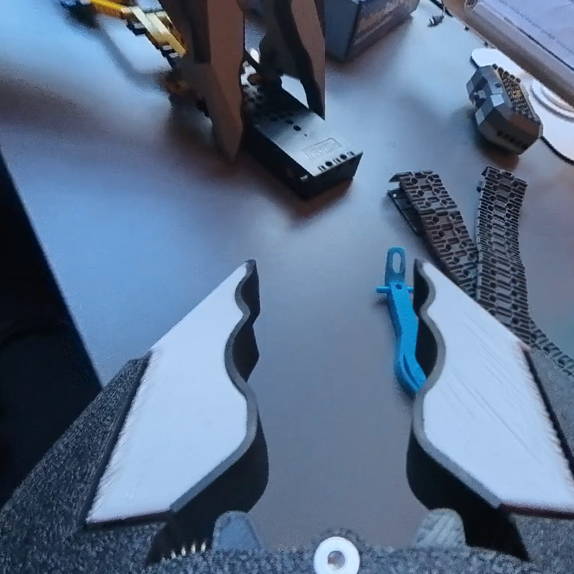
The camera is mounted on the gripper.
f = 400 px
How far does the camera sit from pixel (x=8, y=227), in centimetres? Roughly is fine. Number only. 37
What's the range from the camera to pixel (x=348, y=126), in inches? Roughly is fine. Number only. 14
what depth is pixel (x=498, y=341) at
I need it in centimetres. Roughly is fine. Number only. 9
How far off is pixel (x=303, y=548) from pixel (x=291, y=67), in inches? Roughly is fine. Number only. 13
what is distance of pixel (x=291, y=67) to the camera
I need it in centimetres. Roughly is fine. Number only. 33
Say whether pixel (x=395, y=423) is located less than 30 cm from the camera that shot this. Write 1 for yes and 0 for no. 1
